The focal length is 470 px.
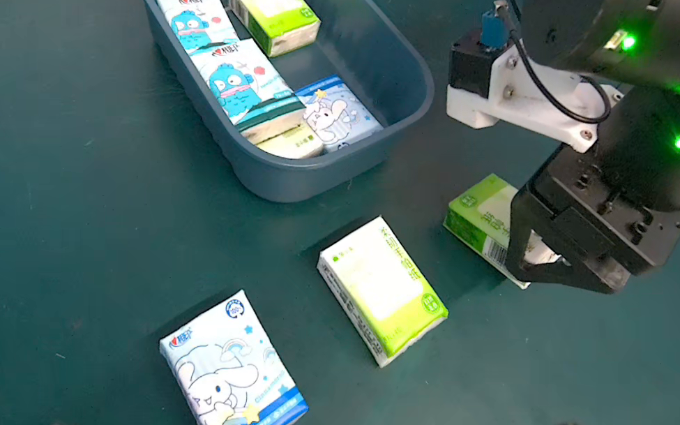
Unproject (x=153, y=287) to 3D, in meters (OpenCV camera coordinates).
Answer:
(-0.114, 0.042, 0.285)

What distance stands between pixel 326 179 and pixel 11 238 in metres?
0.197

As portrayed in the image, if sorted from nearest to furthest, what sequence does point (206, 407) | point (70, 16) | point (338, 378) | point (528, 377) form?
point (206, 407) < point (338, 378) < point (528, 377) < point (70, 16)

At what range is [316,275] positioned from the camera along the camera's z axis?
313mm

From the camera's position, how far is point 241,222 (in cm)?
31.7

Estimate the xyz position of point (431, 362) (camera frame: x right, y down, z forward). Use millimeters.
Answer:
(56, 86, 305)

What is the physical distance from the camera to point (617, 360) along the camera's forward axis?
0.336 metres

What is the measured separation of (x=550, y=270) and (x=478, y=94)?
0.107 meters

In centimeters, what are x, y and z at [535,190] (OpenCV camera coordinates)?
(10.4, -1.2, 25.6)

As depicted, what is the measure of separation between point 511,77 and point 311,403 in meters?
0.204

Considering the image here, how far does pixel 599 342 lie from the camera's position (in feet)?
1.112

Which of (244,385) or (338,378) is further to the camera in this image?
(338,378)

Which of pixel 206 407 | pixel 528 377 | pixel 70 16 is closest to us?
pixel 206 407

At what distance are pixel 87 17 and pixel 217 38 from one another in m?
0.118

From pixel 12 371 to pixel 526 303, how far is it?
12.50 inches

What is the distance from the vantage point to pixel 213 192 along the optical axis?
322 millimetres

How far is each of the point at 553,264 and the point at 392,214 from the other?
0.110 m

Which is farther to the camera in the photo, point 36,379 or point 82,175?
point 82,175

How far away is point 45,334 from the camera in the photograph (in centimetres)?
26.1

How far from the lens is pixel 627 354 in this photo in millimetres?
340

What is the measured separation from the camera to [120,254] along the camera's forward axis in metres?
0.289

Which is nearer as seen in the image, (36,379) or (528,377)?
(36,379)

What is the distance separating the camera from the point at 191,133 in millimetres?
339
